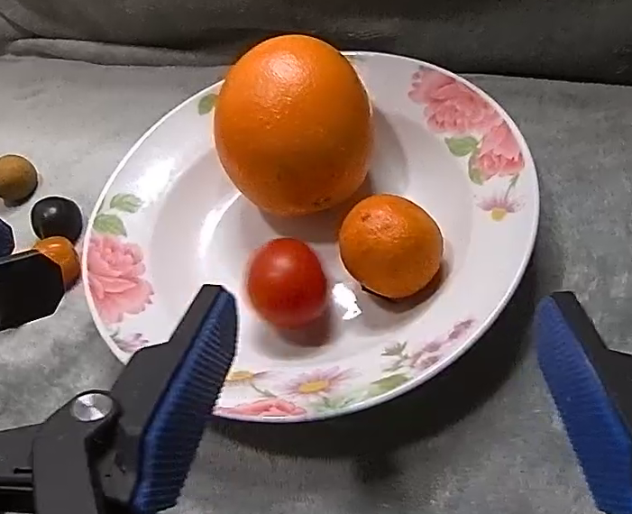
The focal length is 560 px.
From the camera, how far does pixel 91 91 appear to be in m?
0.346

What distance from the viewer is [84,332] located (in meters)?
0.230

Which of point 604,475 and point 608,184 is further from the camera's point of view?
point 608,184

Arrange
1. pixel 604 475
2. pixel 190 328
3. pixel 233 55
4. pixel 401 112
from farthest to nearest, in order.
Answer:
1. pixel 233 55
2. pixel 401 112
3. pixel 190 328
4. pixel 604 475

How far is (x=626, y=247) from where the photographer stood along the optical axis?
0.194 metres

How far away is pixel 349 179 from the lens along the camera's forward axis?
0.211 m

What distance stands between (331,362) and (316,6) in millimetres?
193

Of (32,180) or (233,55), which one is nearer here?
(32,180)

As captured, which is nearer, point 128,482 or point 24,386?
point 128,482

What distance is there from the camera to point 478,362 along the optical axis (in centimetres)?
18.5

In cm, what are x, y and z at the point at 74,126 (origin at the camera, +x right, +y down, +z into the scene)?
(-15.6, -7.6, 32.4)

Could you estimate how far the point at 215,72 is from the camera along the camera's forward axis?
0.326m

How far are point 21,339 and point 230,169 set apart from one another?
0.131 meters

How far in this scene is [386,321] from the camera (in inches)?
7.57

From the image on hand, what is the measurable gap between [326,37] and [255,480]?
0.230 m

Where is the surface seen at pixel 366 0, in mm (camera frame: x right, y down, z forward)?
(25, -132, 264)

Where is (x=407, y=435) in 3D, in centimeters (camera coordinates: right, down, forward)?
(2.9, 6.0, 17.6)

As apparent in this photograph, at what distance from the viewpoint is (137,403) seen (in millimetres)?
85

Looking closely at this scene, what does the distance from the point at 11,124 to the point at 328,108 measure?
10.64 inches

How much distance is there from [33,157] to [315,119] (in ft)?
0.711

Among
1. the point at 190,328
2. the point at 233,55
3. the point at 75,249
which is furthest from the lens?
the point at 233,55

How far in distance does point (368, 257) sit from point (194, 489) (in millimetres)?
101

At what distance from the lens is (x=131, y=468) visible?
0.246 ft
